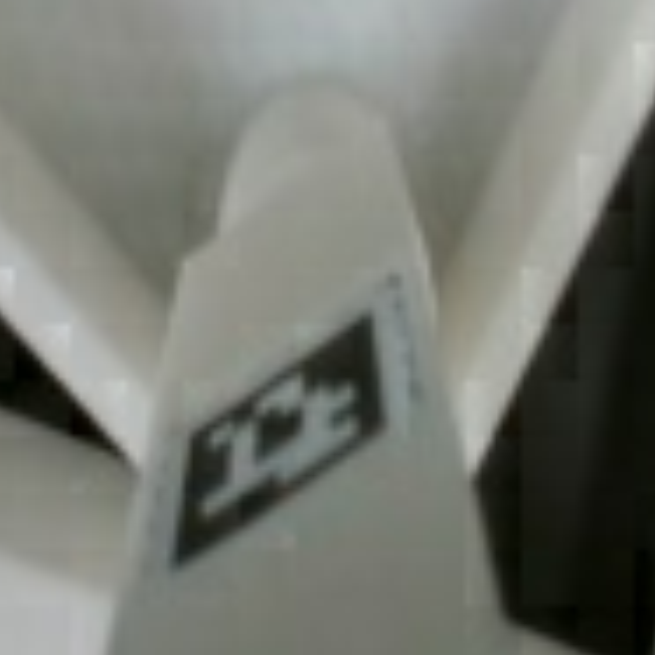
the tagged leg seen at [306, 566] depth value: 9.0 centimeters
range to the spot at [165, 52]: 18.1 centimeters
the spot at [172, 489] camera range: 11.0 centimeters
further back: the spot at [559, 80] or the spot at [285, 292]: the spot at [559, 80]
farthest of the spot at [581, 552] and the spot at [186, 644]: the spot at [581, 552]
